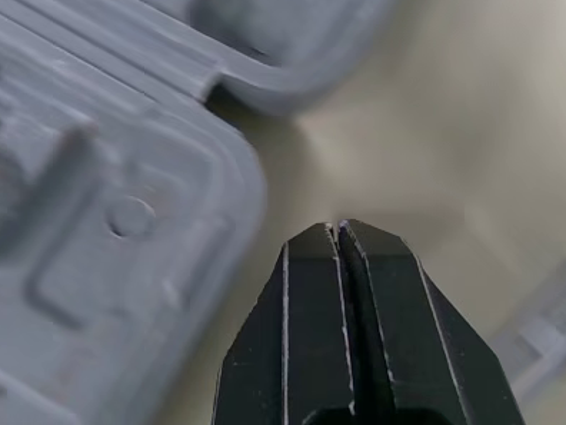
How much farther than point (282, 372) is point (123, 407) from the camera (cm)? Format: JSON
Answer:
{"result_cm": 2.6}
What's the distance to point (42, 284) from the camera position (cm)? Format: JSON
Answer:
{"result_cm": 9.4}
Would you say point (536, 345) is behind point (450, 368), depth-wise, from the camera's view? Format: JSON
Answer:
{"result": true}
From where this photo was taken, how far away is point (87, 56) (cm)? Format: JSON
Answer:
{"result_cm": 9.5}
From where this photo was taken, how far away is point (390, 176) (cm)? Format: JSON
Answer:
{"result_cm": 11.1}
